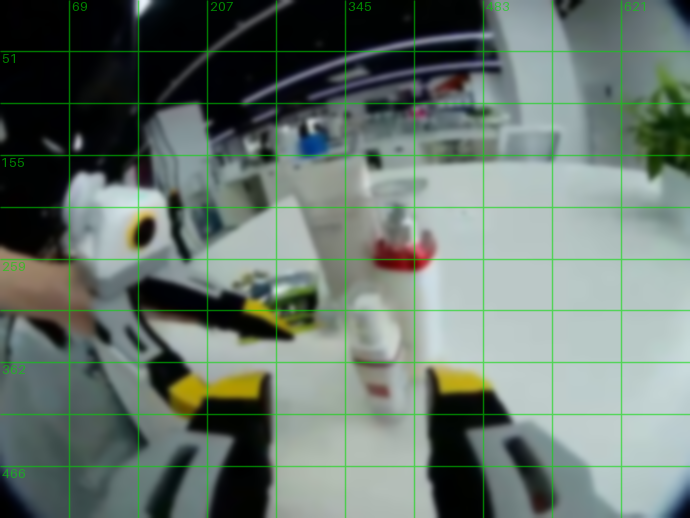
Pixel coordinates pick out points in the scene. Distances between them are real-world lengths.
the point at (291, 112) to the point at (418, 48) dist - 309 cm
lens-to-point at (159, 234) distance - 16 cm
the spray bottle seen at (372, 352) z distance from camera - 14 cm
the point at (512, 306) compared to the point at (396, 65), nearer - The point at (512, 306)
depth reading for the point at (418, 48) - 376 cm
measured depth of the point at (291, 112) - 510 cm
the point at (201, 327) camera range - 37 cm
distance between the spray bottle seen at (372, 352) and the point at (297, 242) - 46 cm
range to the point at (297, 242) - 58 cm
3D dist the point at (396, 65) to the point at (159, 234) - 600 cm
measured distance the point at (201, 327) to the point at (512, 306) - 44 cm
